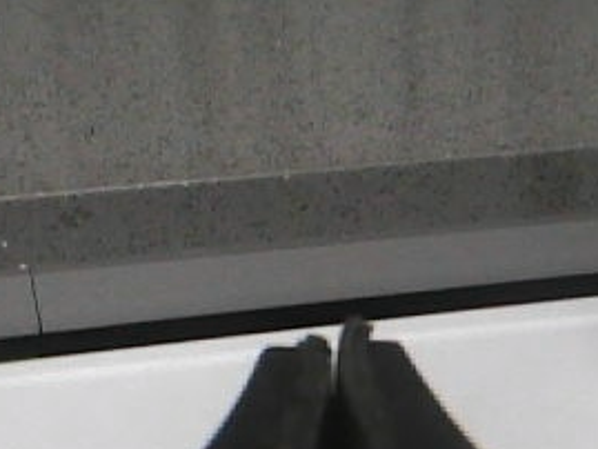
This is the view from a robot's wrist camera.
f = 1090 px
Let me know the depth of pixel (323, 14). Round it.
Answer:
Around 70 centimeters
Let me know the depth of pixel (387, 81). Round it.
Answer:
Around 61 centimeters
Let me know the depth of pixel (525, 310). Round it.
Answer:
Around 59 centimeters
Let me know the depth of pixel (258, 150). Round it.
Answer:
Around 54 centimeters
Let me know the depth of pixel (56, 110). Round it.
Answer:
Around 59 centimeters
